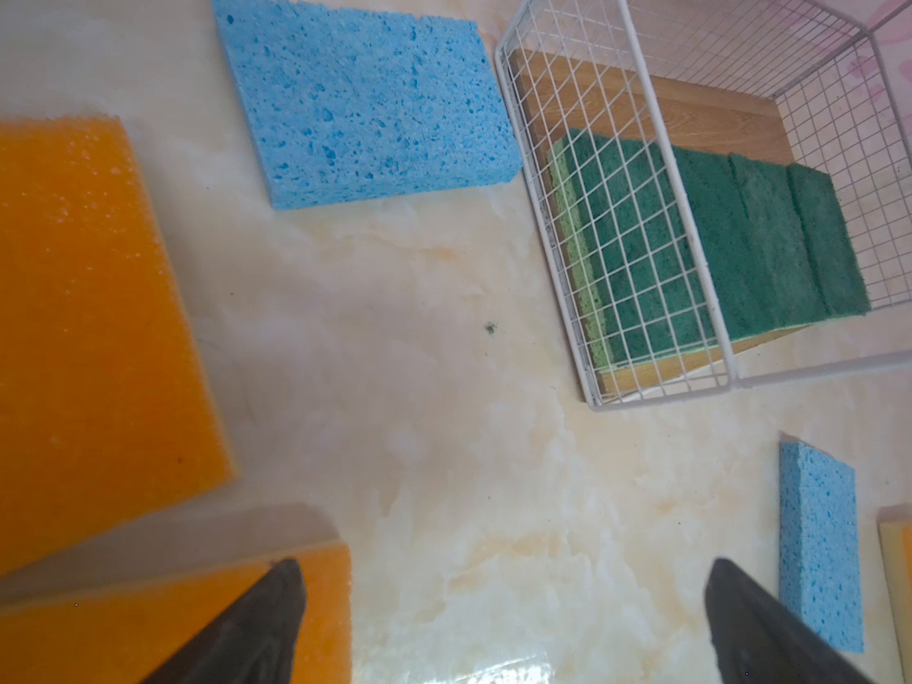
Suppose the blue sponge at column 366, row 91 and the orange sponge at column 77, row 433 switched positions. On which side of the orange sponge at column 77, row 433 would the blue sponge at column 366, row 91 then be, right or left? left
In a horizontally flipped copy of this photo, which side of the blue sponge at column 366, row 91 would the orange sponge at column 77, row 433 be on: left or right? right
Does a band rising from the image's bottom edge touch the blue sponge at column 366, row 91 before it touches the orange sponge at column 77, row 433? no
